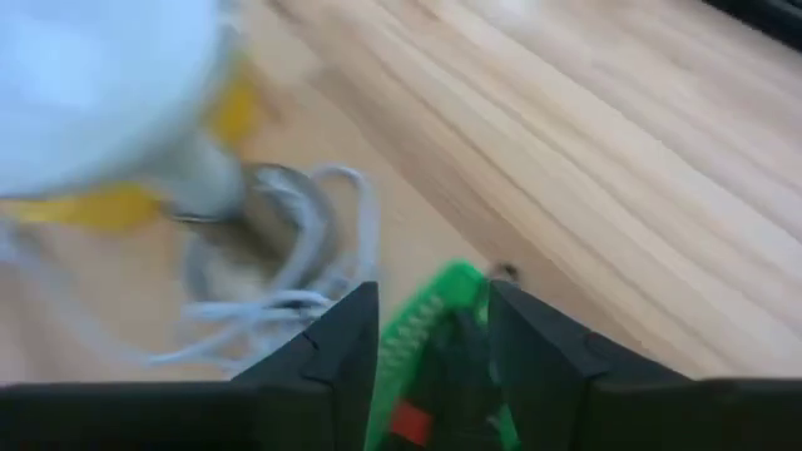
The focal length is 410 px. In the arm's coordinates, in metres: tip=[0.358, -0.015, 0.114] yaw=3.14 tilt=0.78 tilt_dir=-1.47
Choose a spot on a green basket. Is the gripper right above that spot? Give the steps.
Green basket: pixel (449, 293)
Where the gripper would land: (440, 340)
Offset right in the picture ≈ 0.005 m
Offset up in the picture ≈ 0.020 m
Picture right, in the arm's axes = (cos(yaw), sin(yaw)) = (cos(3.14), sin(3.14)) = (-1.000, 0.002)
Picture up, in the arm's axes = (-sin(yaw), cos(yaw)) = (-0.002, -1.000)
Move = offset right × picture right + offset up × picture up = 0.005 × (-1.000, 0.002) + 0.020 × (-0.002, -1.000) = (-0.005, -0.020) m
Target = tip + move = (0.358, -0.015) + (-0.005, -0.020) = (0.353, -0.035) m
Length of the move = √((-0.005)² + (-0.020)²) = 0.021 m
Lined up (within 0.02 m)? 0.021 ≥ 0.02, so no
